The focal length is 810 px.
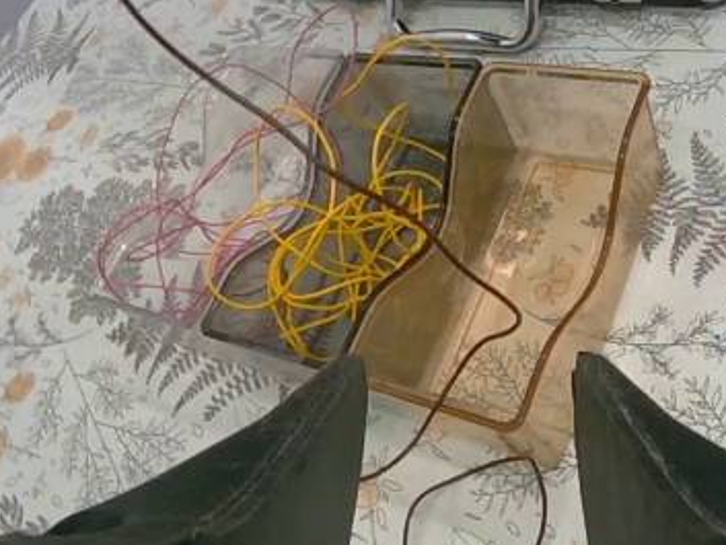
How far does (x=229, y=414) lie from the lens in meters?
0.426

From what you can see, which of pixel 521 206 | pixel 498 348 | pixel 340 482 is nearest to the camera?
pixel 340 482

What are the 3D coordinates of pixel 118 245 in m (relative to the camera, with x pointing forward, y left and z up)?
(0.532, 0.152, 0.017)

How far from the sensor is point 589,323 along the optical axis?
0.342 meters

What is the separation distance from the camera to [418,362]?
370 mm

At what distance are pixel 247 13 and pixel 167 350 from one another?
0.262m

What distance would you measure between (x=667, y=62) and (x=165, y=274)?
0.310 meters

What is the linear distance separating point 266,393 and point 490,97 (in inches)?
7.31

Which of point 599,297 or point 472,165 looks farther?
point 472,165

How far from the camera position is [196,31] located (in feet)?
2.004

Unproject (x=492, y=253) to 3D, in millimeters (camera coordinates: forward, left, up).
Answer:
(393, -64, 9)

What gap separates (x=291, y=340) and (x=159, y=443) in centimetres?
12.2

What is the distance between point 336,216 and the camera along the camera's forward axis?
0.396m

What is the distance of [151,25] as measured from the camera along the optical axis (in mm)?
643

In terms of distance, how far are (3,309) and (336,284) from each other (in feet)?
0.976

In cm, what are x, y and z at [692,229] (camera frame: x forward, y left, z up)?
(35.0, -14.9, 2.0)

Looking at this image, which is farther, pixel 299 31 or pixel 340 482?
pixel 299 31

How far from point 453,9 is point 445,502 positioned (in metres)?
0.299

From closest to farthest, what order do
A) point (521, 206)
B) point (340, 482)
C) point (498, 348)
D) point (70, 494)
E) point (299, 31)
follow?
point (340, 482) < point (498, 348) < point (521, 206) < point (70, 494) < point (299, 31)

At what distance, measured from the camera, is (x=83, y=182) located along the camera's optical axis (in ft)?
1.913

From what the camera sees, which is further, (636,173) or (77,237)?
(77,237)

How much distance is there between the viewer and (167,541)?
66mm

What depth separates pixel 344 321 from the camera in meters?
0.375
